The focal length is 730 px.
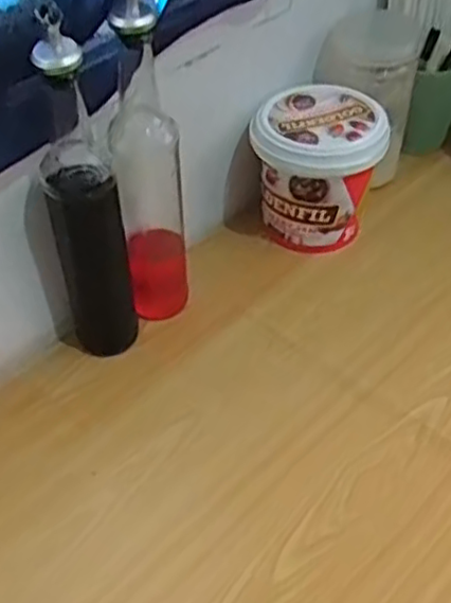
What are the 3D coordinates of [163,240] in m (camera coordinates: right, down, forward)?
(-0.058, -0.057, 0.686)

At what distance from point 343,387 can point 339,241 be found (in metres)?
0.18

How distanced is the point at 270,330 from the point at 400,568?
0.26 meters

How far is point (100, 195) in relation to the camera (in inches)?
22.38

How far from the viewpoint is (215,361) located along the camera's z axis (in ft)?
2.22

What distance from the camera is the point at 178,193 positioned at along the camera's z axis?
2.127 ft

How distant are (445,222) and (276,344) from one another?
0.25m

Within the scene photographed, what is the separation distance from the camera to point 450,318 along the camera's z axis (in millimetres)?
725

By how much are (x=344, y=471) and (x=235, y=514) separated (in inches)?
3.98

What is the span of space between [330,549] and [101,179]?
13.07 inches

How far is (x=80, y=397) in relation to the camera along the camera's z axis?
653 millimetres

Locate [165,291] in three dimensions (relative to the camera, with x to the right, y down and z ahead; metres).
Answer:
(-0.058, -0.009, 0.704)

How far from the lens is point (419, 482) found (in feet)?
1.91

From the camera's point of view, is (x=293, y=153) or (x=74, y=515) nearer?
(x=74, y=515)

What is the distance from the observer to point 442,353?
690 millimetres

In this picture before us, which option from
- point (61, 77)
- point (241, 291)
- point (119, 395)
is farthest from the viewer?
point (241, 291)

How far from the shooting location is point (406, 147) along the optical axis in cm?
91.2

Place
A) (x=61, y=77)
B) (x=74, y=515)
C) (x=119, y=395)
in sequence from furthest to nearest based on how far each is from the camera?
(x=119, y=395) > (x=74, y=515) > (x=61, y=77)

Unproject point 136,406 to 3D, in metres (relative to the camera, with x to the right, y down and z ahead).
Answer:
(-0.081, 0.094, 0.645)

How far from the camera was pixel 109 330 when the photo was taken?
68.0 centimetres

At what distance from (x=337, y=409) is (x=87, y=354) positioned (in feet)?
0.79

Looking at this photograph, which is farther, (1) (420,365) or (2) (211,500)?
(1) (420,365)

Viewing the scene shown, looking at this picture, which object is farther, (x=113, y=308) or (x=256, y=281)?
(x=256, y=281)
